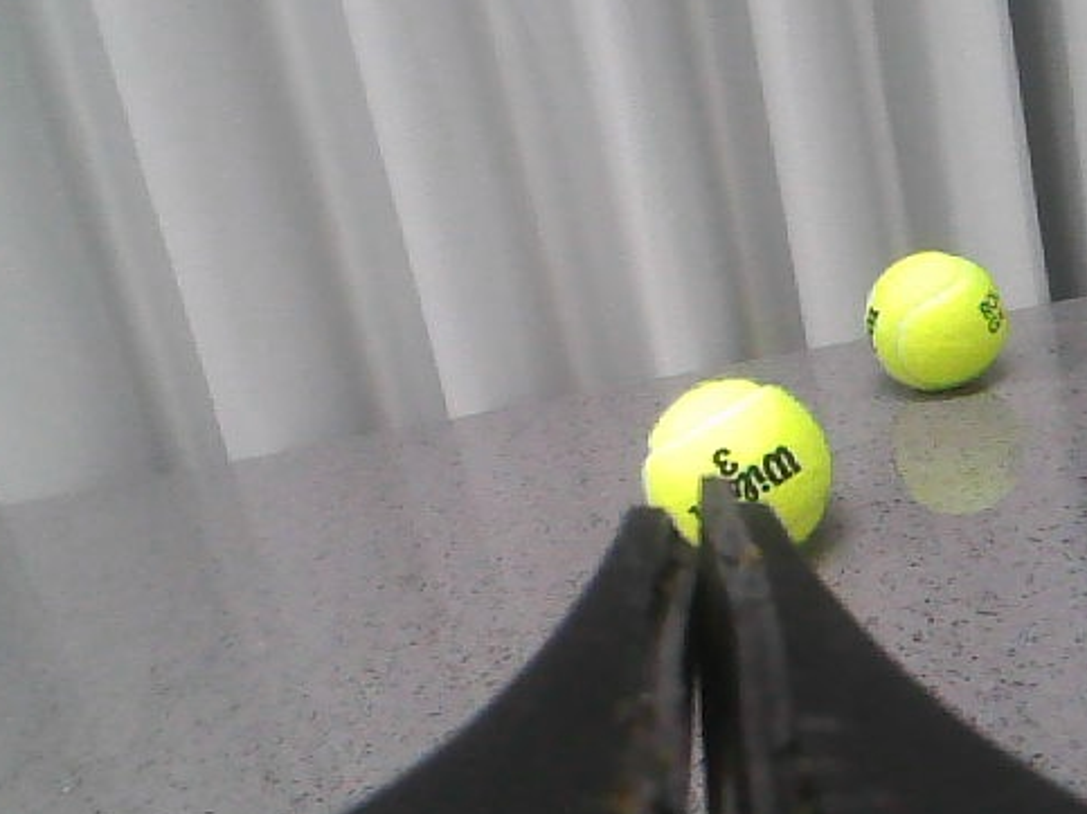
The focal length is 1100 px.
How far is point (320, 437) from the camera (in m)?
0.711
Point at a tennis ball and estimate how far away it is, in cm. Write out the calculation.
Pixel: (739, 430)
Edge pixels: (644, 462), (831, 458)
Size in pixels = sqrt((831 - 644)^2 + (462 - 458)^2) = 187 px
Real size: about 6.6 cm
Depth = focal length * real size / size in pixels = 1100 * 6.6 / 187 = 38.8 cm
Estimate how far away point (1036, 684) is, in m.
0.299
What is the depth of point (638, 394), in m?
0.663
